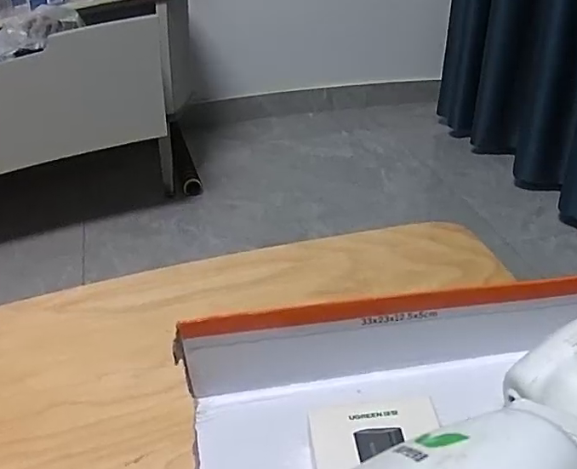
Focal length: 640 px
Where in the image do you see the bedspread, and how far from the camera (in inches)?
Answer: No bedspread in view, so I can't say.
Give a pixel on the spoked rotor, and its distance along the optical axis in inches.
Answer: I can't spot any spoked rotor.
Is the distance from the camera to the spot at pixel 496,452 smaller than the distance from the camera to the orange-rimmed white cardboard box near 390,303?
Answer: Yes.
